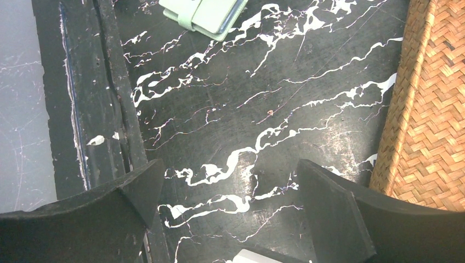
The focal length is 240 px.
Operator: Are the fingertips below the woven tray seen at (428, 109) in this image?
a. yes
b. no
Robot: a
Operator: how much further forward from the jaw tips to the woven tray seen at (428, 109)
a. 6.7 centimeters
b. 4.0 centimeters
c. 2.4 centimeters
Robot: a
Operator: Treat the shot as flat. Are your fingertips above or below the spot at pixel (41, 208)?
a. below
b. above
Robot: b
